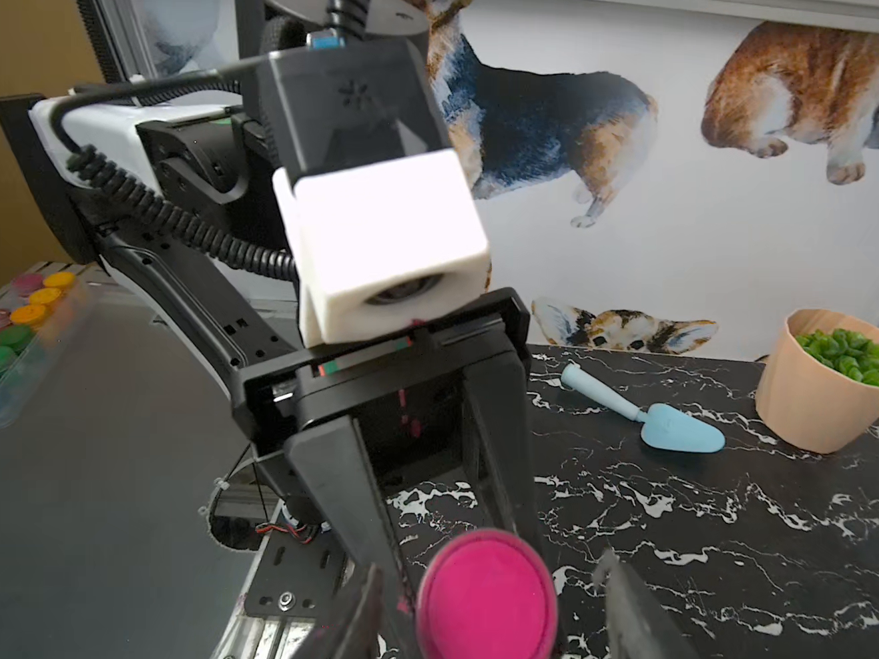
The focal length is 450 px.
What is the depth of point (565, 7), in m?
0.461
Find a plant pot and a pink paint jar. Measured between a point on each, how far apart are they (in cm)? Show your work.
Plant pot: pixel (817, 407), depth ≈ 49.1 cm
Pink paint jar: pixel (488, 601), depth ≈ 9.4 cm
Offset in the image plane ≈ 35.7 cm
Depth offset = 49.1 - 9.4 = 39.7 cm
Straight-line distance = √(offset in the image plane² + depth offset²) = √(35.7² + 39.7²) = 53.4 cm
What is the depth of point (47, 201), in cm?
31.8
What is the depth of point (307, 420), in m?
0.125
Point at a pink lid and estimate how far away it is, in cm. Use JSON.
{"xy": [26, 285], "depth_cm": 60.0}
